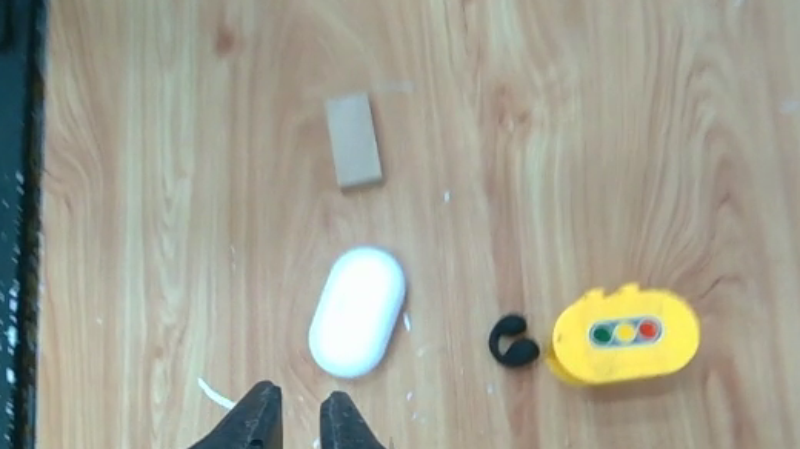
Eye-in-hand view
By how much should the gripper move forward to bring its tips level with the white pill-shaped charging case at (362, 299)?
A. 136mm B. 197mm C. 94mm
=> A.
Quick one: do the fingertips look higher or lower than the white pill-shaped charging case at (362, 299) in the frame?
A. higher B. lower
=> B.
